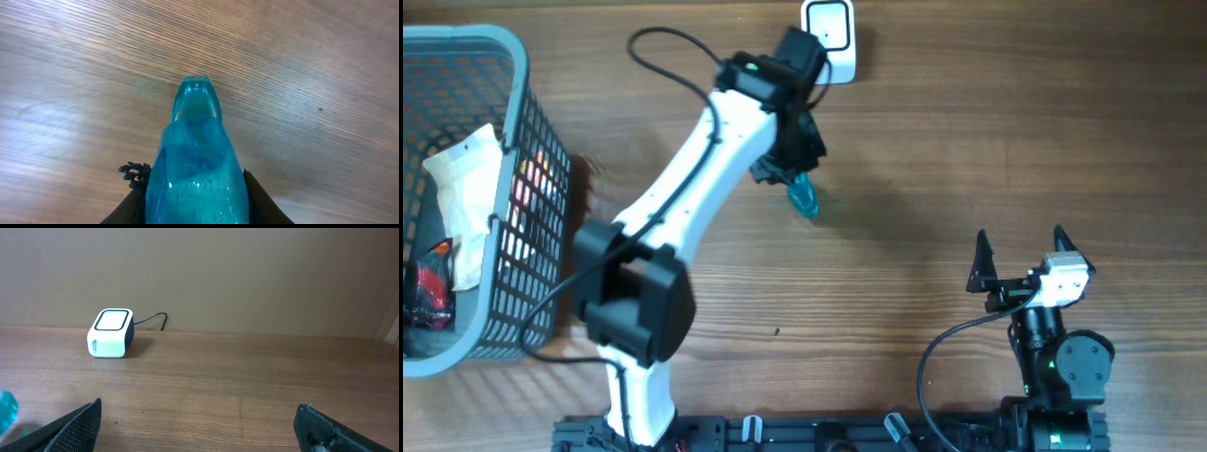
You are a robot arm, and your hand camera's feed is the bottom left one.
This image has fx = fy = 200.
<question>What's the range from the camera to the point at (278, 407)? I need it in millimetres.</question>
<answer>Roughly 350 mm.</answer>
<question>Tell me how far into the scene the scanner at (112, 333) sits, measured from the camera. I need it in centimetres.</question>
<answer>Roughly 47.3 cm.</answer>
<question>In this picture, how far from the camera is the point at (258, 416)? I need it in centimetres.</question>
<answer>Roughly 33.2 cm.</answer>
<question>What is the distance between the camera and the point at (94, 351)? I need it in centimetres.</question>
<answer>Roughly 47.9 cm.</answer>
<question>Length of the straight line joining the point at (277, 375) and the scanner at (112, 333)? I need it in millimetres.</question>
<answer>Roughly 385 mm.</answer>
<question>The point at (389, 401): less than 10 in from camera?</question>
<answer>No.</answer>
